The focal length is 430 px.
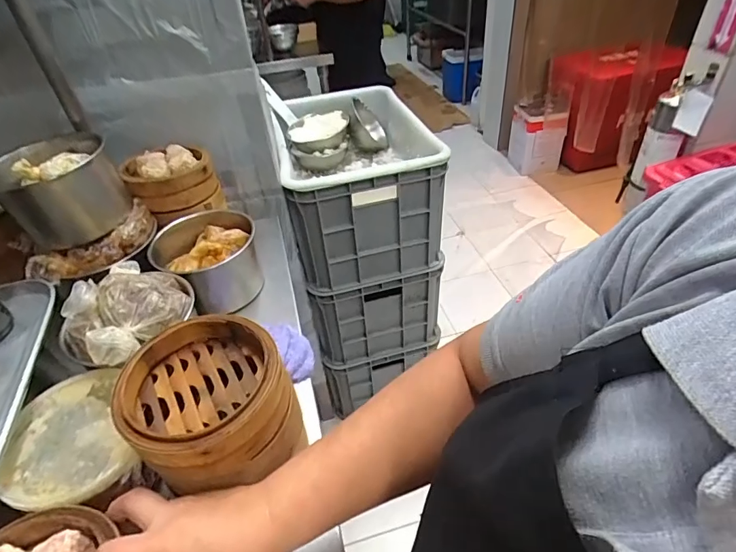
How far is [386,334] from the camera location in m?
1.24

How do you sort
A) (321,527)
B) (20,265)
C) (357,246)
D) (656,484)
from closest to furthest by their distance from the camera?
(656,484), (321,527), (20,265), (357,246)

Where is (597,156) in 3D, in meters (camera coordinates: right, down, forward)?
(1.370, -0.717, 2.560)

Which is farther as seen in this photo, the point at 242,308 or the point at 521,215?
the point at 521,215

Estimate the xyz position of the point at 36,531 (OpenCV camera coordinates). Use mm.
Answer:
(-268, 206, 355)

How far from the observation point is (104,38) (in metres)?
0.62

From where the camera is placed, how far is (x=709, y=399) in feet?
0.43

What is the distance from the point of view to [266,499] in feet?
1.10

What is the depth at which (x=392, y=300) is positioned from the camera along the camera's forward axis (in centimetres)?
115.0

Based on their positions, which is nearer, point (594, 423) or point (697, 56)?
point (594, 423)

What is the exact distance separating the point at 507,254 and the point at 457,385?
192.6cm

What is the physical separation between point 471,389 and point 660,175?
154.2 cm

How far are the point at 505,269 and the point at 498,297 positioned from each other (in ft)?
0.75

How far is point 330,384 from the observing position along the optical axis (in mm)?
1355

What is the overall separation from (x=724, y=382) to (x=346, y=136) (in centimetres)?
105.6

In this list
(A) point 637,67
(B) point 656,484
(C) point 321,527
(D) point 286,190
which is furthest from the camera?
(A) point 637,67

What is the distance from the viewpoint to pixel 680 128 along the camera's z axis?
1.64 meters

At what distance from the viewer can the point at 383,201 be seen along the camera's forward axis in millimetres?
937

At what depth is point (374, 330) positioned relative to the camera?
3.973 feet

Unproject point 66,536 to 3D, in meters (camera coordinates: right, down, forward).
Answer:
(-0.232, 0.201, 0.339)

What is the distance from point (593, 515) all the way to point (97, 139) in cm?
68.6

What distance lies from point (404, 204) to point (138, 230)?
54.2cm

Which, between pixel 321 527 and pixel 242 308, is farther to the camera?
pixel 242 308
